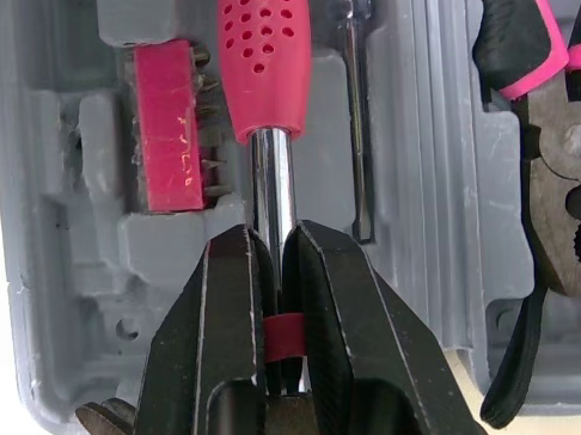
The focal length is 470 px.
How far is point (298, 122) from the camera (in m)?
0.10
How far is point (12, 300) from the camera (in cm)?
13.4
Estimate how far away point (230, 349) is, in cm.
6.0
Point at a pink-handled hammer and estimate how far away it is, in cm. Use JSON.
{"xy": [263, 31], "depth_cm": 10.3}
